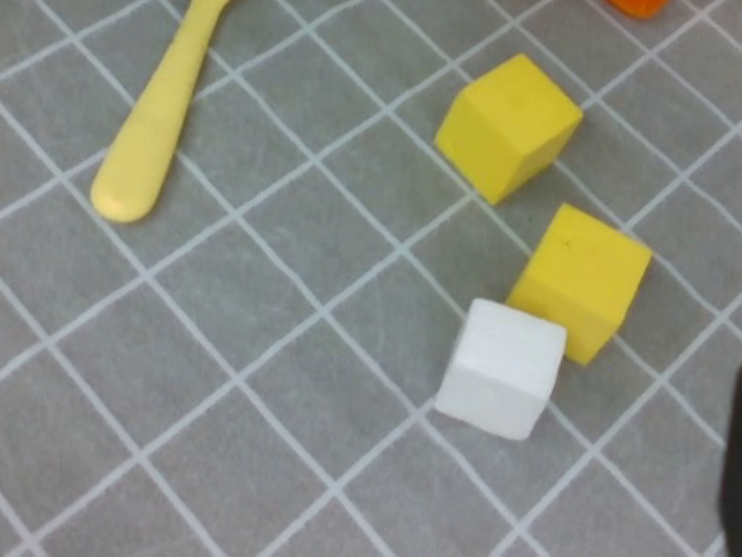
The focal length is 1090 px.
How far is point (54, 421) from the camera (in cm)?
34.8
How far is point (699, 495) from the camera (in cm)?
38.0
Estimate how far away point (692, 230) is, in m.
0.438
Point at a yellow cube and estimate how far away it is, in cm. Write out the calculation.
Location: (511, 121)
Edge pixels: (461, 171), (551, 81)
Apparent span = sqrt((551 - 461)**2 + (171 - 81)**2) = 127 px
Physical span ~ 4.9 cm
Distance from the camera = focal length * physical span / apparent span = 1090 * 4.9 / 127 = 42.1 cm
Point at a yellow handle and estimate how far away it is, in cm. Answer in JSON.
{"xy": [126, 187], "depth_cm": 38.8}
